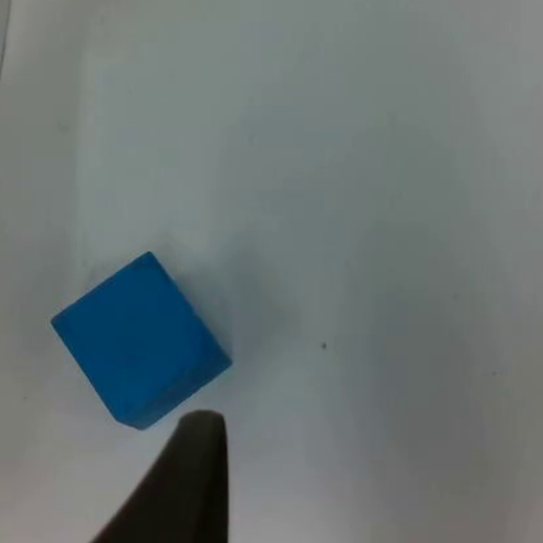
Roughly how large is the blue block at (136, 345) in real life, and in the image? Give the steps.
Real size ≈ 4.9 cm
Endpoints: (88, 381), (192, 306)
Size in the image = √((192 − 88)² + (381 − 306)²) = 128 px
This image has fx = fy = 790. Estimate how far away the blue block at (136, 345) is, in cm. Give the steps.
Depth = focal length × real size ÷ size in the image = 790 × 4.9 ÷ 128 = 30.2 cm
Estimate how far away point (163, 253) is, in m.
0.370
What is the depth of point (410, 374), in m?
0.346
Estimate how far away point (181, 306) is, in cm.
31.1
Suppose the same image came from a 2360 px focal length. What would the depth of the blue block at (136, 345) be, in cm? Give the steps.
Depth = focal length × real size ÷ size in the image = 2360 × 4.9 ÷ 128 = 90.3 cm
